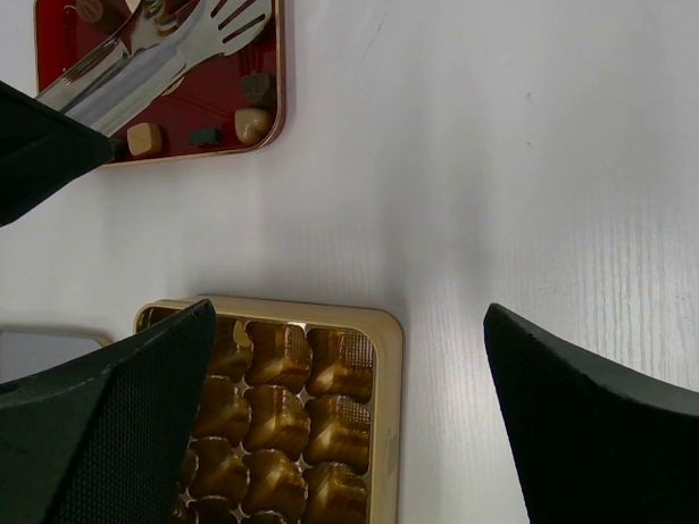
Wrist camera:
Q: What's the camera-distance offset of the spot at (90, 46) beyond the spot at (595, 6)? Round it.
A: Approximately 14 cm.
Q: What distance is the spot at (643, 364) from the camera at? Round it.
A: The camera is 25 cm from the spot at (643, 364).
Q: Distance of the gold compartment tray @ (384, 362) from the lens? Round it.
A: 26 cm, roughly.
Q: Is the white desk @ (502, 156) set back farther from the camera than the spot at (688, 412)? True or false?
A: True.
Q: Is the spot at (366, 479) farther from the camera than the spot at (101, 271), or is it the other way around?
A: The spot at (101, 271) lies farther out.
